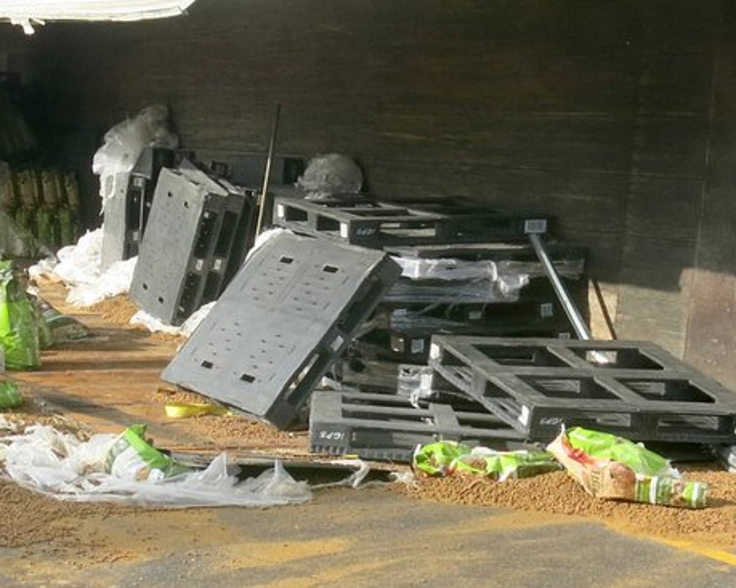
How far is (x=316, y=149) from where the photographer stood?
430 inches

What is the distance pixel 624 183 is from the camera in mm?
8015

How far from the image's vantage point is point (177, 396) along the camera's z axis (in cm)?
791

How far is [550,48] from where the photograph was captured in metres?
8.46

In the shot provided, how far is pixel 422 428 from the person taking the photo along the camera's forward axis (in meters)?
6.31

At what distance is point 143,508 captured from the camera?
5495 millimetres

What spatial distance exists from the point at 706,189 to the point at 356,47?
3.83m

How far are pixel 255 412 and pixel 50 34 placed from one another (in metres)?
9.41

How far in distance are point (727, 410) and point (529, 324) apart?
2.06 m

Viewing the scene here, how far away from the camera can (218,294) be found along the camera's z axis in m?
10.6

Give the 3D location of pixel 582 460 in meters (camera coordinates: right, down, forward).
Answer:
(0.94, 0.73, 5.81)

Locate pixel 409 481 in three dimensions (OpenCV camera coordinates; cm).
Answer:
(19, 85, 597)

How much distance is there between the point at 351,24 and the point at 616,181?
3122 millimetres

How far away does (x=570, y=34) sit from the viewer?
831 cm

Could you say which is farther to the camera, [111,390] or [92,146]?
[92,146]

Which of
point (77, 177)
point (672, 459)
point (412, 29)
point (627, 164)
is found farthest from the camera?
point (77, 177)

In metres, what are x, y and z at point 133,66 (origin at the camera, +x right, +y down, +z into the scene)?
(-2.56, -2.49, 13.91)

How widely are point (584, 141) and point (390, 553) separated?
402cm

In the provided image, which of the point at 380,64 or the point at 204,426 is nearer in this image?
the point at 204,426

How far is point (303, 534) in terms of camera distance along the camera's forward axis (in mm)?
5255

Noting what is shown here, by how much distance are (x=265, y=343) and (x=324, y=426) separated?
1287 mm

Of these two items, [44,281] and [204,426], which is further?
[44,281]

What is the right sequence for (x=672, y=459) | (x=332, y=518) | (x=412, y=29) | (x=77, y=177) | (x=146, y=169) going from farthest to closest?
(x=77, y=177) → (x=146, y=169) → (x=412, y=29) → (x=672, y=459) → (x=332, y=518)
